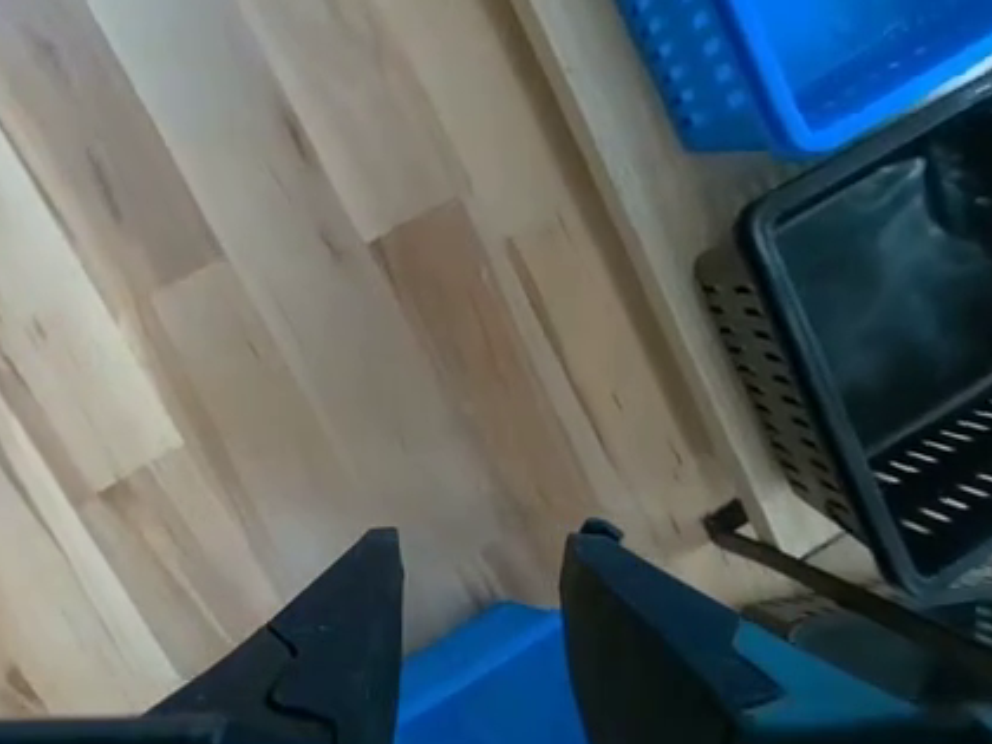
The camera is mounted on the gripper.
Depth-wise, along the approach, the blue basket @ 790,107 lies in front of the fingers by 9 cm.
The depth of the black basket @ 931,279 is 26 cm.
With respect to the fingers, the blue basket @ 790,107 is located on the right.
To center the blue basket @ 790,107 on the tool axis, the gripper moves 8 cm right and 6 cm up.
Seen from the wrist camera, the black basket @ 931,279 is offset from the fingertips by 17 cm right.
